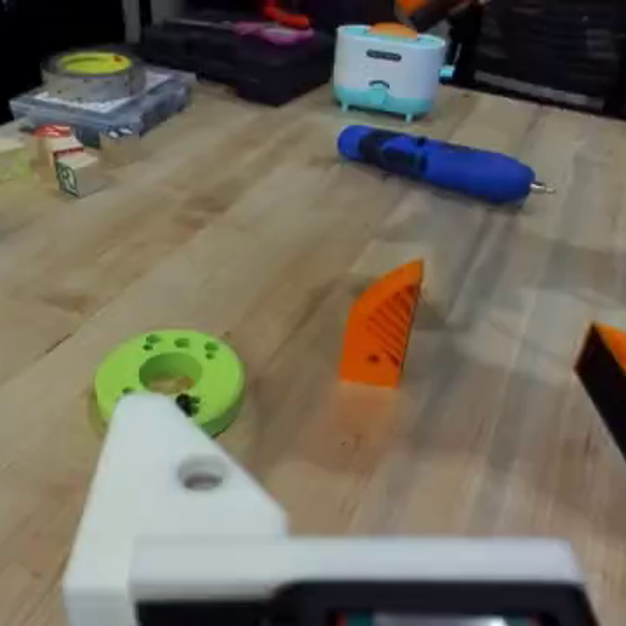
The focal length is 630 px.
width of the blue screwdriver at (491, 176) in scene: 1.7 inches.
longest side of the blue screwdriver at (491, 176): 9.2 inches.
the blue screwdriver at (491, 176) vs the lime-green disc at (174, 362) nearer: The lime-green disc.
